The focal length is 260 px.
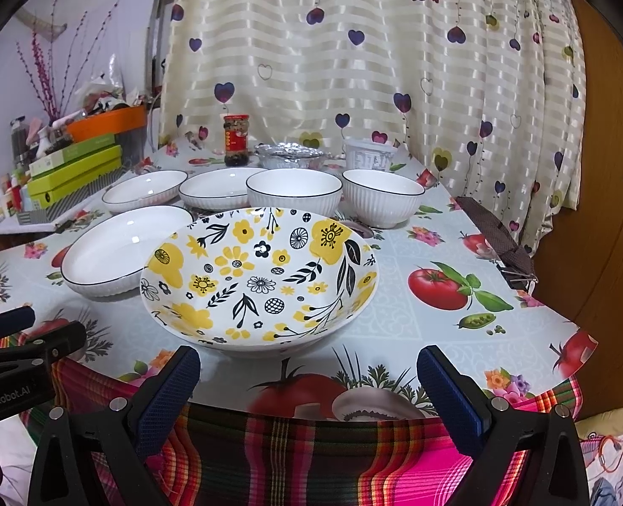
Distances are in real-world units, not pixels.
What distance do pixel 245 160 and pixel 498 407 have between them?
26.72 inches

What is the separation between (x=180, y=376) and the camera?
0.083 meters

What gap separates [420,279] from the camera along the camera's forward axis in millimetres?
257

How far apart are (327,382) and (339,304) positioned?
5.8 centimetres

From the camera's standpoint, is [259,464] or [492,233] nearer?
[259,464]

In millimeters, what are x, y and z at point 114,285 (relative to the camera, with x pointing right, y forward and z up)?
(-171, 177, -25)

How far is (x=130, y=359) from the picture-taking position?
0.146 m

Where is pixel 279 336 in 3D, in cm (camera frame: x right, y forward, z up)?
(-2.2, 17.3, -5.8)

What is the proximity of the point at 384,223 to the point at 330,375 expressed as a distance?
0.233 metres

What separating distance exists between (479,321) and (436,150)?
66.9cm

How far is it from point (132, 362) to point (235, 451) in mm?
100

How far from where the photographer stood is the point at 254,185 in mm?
319

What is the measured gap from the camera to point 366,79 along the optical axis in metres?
0.616

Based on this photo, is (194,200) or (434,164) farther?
(434,164)

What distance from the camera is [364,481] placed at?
0.354ft

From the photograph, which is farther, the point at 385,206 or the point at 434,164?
the point at 434,164

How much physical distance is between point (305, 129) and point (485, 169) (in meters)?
0.626

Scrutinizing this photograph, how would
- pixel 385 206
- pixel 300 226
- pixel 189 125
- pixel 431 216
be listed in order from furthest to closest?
pixel 189 125 > pixel 431 216 > pixel 385 206 > pixel 300 226

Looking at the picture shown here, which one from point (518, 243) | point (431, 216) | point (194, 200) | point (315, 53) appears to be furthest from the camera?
point (518, 243)

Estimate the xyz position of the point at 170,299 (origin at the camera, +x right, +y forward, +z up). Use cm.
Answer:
(-10.2, 16.6, -3.2)

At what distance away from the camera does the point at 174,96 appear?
595 millimetres

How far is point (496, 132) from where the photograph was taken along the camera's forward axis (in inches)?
25.46

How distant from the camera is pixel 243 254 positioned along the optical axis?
250 millimetres
